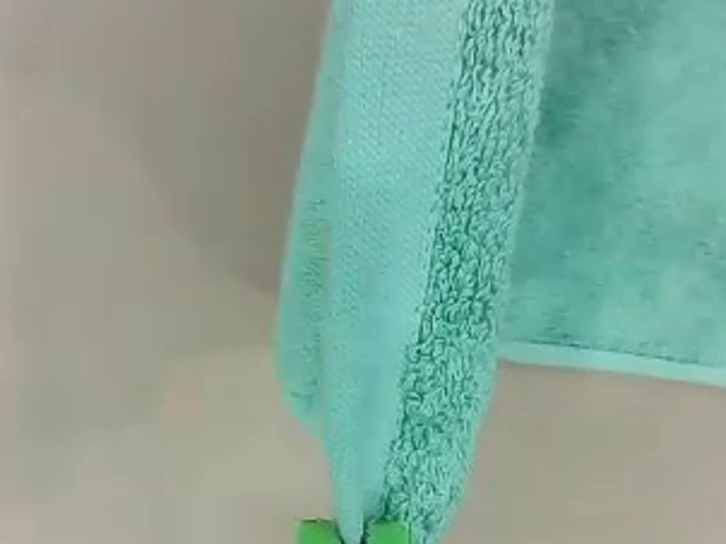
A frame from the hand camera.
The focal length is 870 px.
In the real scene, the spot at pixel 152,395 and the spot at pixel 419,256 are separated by 17.7 centimetres, point to point.
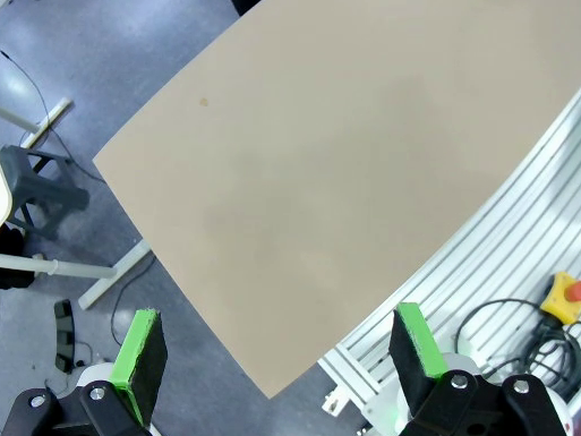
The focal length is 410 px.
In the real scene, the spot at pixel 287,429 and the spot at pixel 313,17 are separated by 144.9 centimetres, point to point.
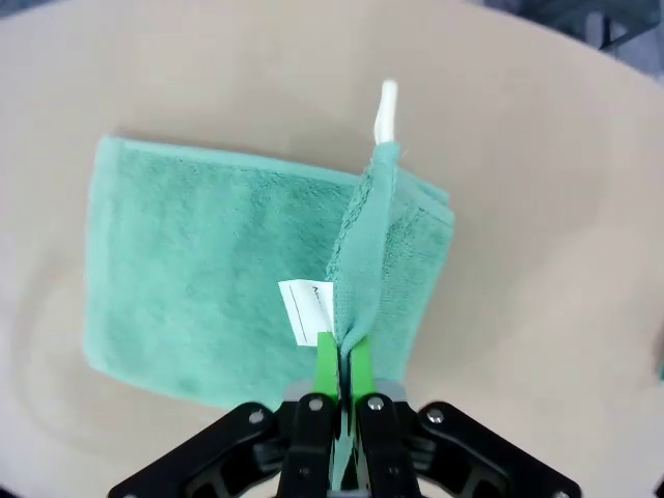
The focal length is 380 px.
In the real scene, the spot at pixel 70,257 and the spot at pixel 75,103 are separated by 11.5 centimetres, point to point.
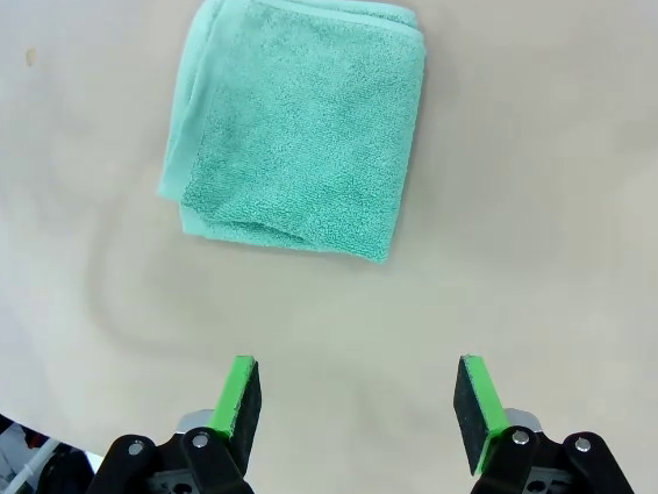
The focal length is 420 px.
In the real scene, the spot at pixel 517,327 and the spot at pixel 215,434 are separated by 29.2 centimetres, point to point.
